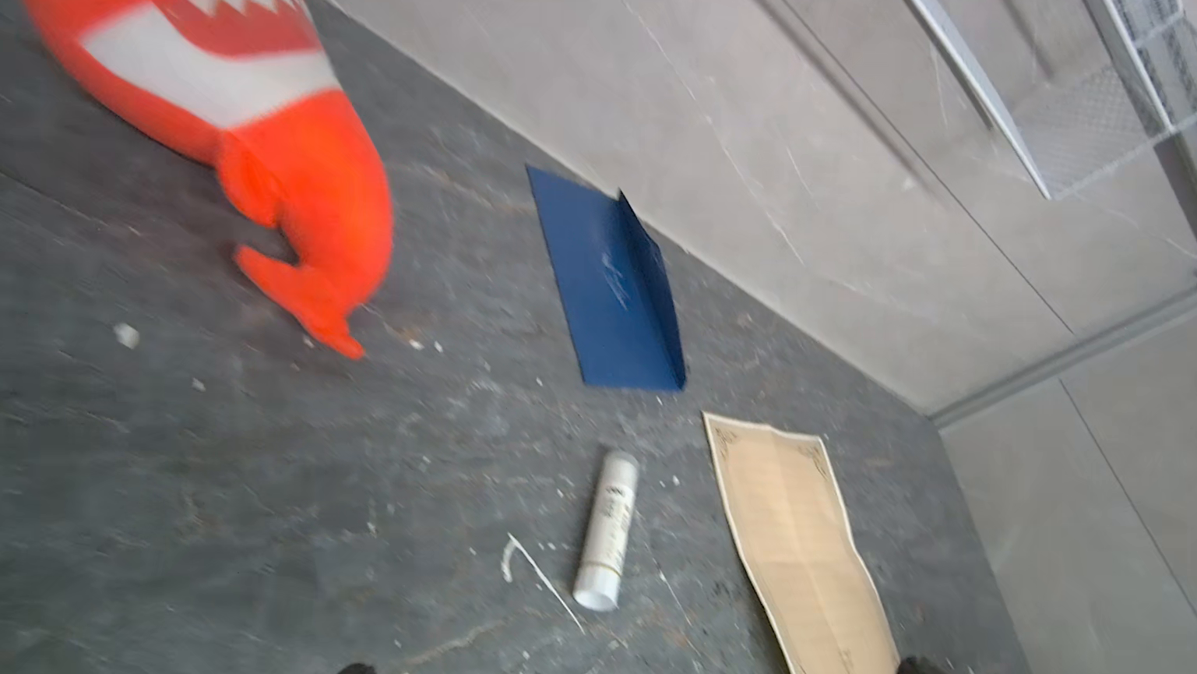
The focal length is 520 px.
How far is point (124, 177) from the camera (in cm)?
26.4
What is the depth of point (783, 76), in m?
0.503
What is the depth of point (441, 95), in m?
0.455
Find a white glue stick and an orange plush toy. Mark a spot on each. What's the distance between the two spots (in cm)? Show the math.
White glue stick: pixel (604, 548), depth ~ 32.0 cm
Orange plush toy: pixel (184, 35), depth ~ 23.2 cm
Difference across the image ~ 29.8 cm
Depth difference = 32.0 - 23.2 = 8.8 cm
Total distance = sqrt(difference across the image**2 + depth difference**2) = sqrt(29.8**2 + 8.8**2) = 31.1 cm
